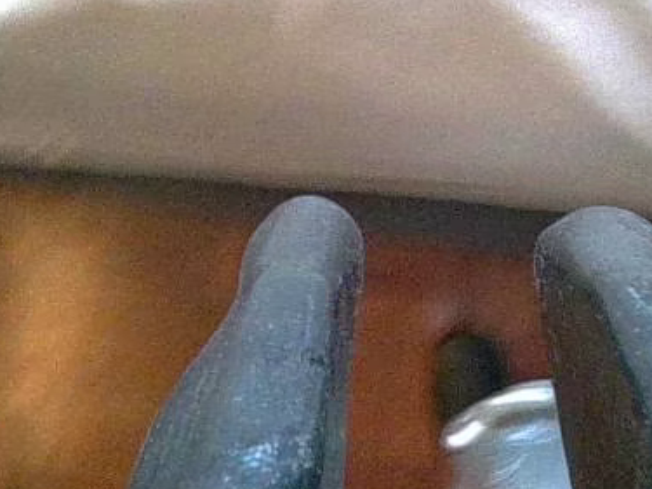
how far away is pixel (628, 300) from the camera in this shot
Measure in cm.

about 7.0 centimeters

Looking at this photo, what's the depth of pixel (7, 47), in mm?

about 301 millimeters

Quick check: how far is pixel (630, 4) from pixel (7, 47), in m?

about 0.251 meters

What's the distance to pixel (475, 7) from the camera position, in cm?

about 25.0 centimeters

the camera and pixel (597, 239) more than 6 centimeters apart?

yep

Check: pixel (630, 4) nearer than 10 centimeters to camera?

nope

